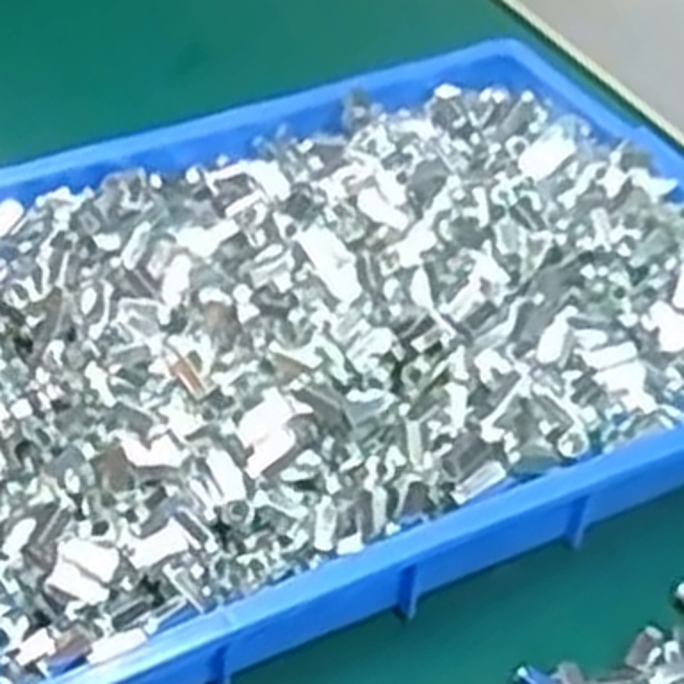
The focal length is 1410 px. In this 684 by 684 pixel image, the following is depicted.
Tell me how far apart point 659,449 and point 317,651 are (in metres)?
0.156

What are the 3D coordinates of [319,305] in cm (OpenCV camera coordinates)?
(-0.9, -1.4, 58.2)

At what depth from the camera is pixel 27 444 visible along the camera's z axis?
0.523m

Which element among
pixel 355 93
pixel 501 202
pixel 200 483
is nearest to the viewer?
pixel 200 483

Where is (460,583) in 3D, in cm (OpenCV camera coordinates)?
(4.7, 9.5, 55.9)

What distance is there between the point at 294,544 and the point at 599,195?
0.801 feet

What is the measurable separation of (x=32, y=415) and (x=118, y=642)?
0.344ft

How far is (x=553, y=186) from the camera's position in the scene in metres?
0.662

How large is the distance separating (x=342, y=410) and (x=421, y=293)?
7.6 cm

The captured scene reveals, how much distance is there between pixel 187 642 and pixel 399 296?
180 millimetres

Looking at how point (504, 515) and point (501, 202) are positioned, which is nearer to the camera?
point (504, 515)

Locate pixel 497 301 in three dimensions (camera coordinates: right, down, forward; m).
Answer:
(0.064, -0.016, 0.605)

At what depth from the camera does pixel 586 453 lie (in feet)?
1.821

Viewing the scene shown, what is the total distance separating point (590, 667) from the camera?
517 millimetres

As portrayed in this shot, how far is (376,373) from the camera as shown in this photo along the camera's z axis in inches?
22.28

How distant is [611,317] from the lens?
1.998 ft

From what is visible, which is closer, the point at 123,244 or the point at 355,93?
the point at 123,244

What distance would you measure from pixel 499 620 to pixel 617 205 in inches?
8.52

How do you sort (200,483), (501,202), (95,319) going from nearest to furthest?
(200,483)
(95,319)
(501,202)

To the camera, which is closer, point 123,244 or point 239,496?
point 239,496

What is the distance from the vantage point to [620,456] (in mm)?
559

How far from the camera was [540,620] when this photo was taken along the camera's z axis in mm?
535

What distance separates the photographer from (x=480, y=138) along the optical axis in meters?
0.688
